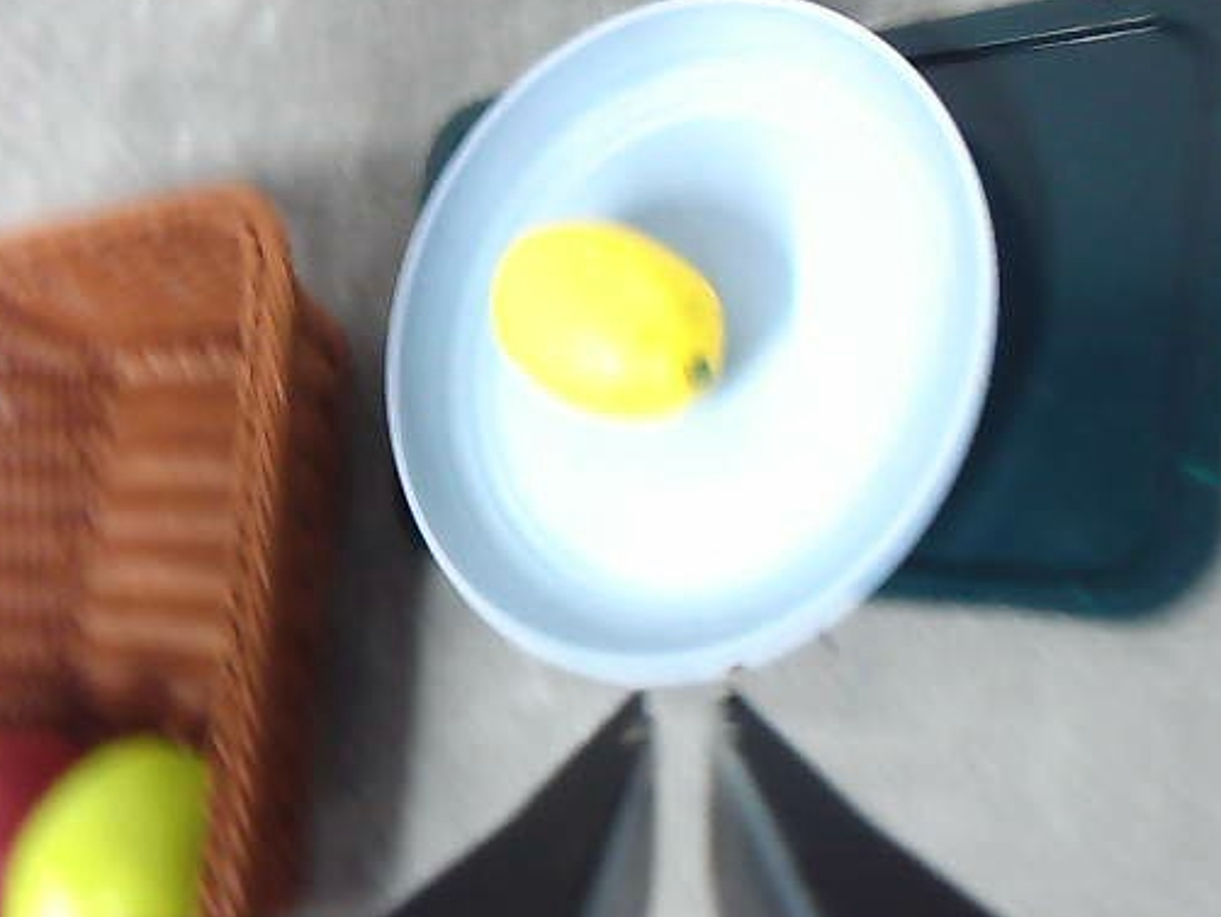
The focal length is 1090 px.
1. A vertical line sweeps across the photo from left to right. Which does it reach last, the yellow lemon or the green apple?
The yellow lemon
2. If a pointer moved straight across the picture from left to right, would it pass the green apple before the yellow lemon?
Yes
3. If the items were listed from top to bottom as they appear in the image, would the yellow lemon come before the green apple?
Yes
